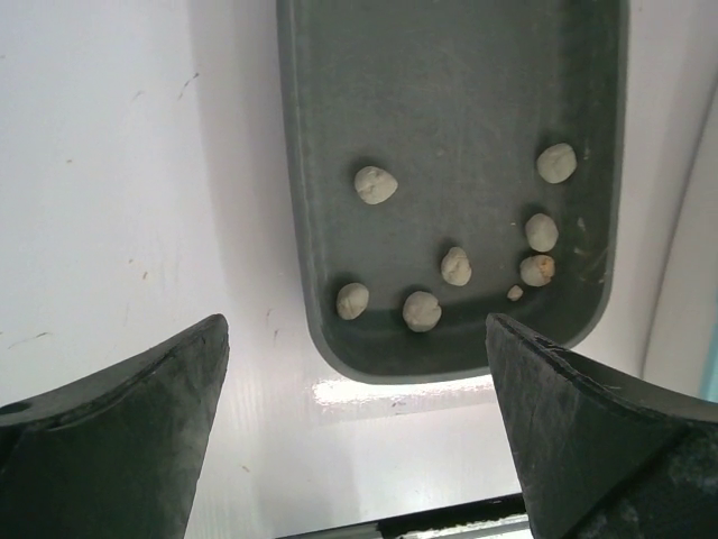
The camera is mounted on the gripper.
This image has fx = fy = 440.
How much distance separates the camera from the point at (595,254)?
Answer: Approximately 0.366 m.
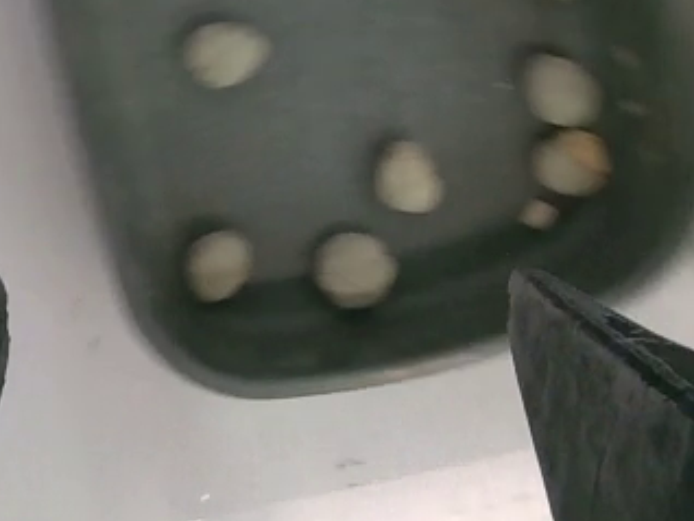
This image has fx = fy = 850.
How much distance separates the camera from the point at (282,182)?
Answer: Approximately 0.403 m.
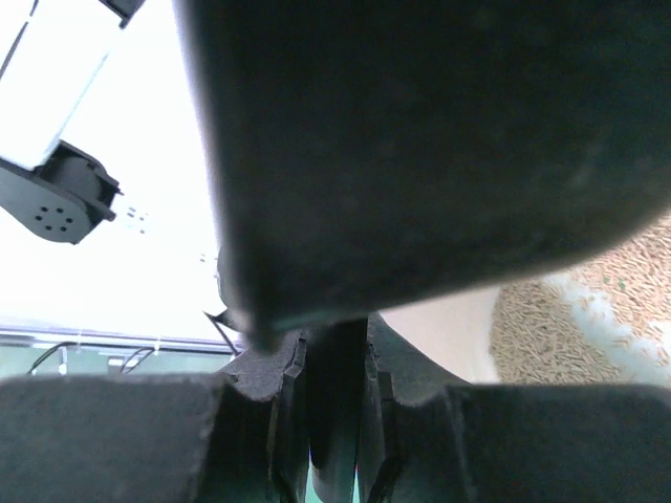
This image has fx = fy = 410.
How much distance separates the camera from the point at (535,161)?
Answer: Approximately 0.059 m.
